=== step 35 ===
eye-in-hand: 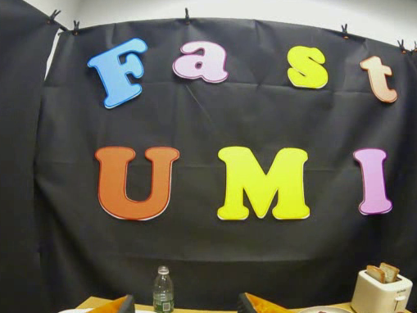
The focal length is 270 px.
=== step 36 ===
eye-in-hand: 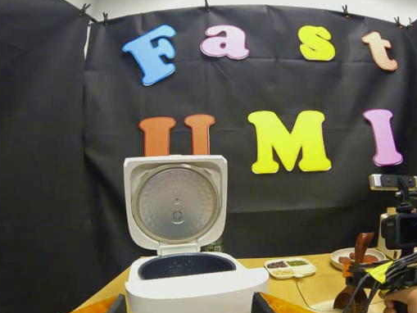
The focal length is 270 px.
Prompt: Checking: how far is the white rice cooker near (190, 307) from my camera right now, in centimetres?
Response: From the look of it, the white rice cooker near (190, 307) is 28.3 centimetres from the camera.

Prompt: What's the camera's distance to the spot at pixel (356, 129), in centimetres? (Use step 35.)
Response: The camera is separated from the spot at pixel (356, 129) by 92.5 centimetres.

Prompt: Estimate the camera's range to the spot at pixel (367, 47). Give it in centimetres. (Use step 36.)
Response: From the lens, the spot at pixel (367, 47) is about 104.3 centimetres away.

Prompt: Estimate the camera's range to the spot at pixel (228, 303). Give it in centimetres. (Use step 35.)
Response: The camera is separated from the spot at pixel (228, 303) by 79.9 centimetres.

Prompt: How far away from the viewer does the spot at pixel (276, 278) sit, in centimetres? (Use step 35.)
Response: The camera depth at the spot at pixel (276, 278) is 81.8 centimetres.

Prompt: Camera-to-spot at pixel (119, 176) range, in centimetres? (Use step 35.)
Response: The spot at pixel (119, 176) lies at roughly 88.6 centimetres from the camera.

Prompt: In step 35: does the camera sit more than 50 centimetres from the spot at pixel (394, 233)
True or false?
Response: true

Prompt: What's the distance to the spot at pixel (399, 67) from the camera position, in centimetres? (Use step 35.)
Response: Seen from the camera, the spot at pixel (399, 67) lies at a depth of 94.8 centimetres.

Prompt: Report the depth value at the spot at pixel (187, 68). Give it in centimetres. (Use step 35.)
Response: The camera sees the spot at pixel (187, 68) at a depth of 98.7 centimetres.

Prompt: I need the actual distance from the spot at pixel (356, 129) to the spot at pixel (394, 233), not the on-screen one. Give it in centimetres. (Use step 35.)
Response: The direct distance between the spot at pixel (356, 129) and the spot at pixel (394, 233) works out to 49.2 centimetres.

